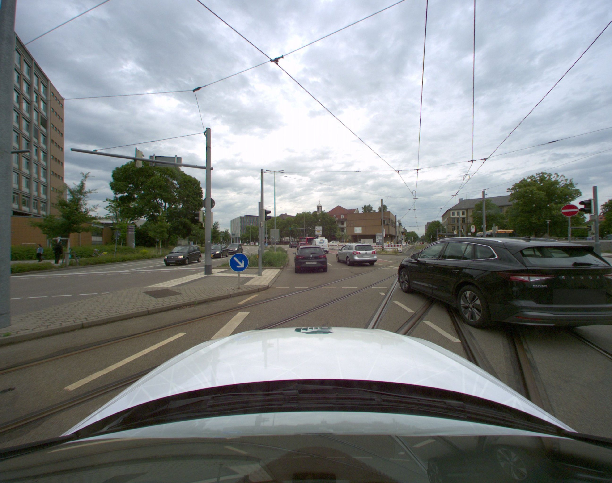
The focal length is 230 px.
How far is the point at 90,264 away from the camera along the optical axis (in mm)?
19183

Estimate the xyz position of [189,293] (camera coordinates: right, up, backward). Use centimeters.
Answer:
(-359, -155, -679)

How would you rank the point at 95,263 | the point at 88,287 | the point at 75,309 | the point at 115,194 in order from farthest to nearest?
the point at 115,194 → the point at 95,263 → the point at 88,287 → the point at 75,309

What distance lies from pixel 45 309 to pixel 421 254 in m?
9.12

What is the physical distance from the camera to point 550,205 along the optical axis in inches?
2399

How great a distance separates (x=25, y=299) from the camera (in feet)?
22.8

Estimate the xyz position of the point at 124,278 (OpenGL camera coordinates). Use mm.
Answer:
(-9009, -1838, -11099)

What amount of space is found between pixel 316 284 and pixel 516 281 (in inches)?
239

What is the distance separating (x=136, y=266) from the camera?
18.8 m

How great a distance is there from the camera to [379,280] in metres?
9.19

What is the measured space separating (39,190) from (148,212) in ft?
86.6

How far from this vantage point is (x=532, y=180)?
66.9m

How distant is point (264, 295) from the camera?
6891 mm

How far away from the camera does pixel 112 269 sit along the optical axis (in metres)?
16.8

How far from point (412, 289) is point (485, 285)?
108 inches

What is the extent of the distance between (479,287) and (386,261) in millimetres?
14306

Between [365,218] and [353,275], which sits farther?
[365,218]

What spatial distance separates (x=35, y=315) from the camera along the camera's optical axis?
4649 millimetres

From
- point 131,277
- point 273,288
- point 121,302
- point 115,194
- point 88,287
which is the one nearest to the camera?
point 121,302

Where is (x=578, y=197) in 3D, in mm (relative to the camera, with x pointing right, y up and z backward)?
(71336, 11348, -60884)

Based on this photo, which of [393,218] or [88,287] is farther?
[393,218]

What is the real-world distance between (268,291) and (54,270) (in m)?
18.6
